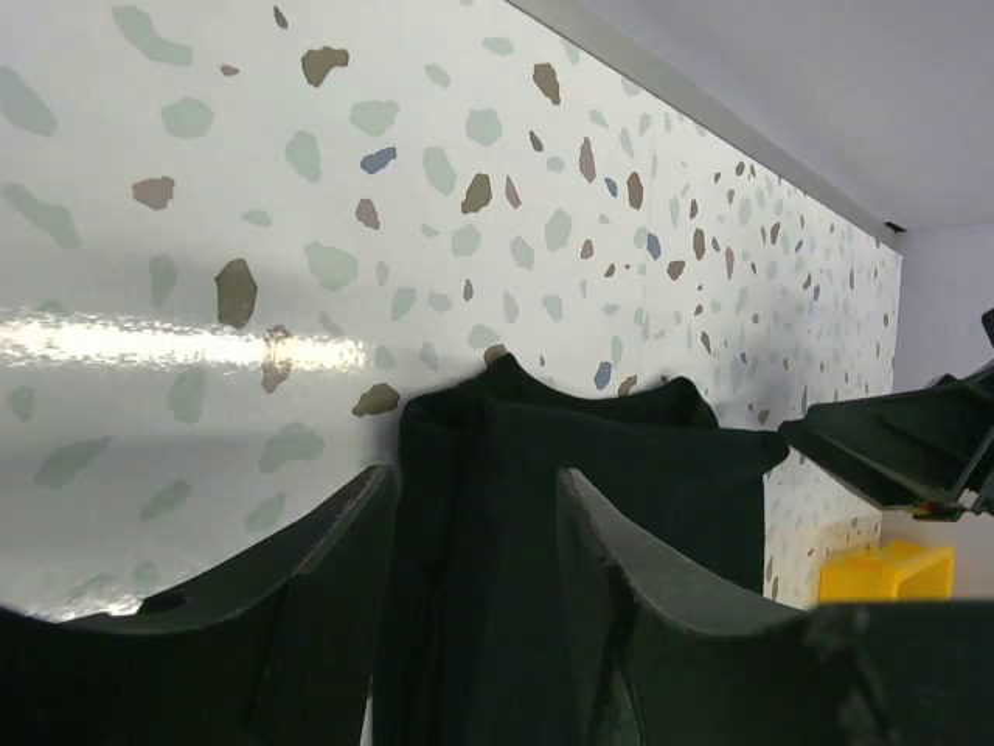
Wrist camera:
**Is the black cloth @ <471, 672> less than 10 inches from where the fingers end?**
yes

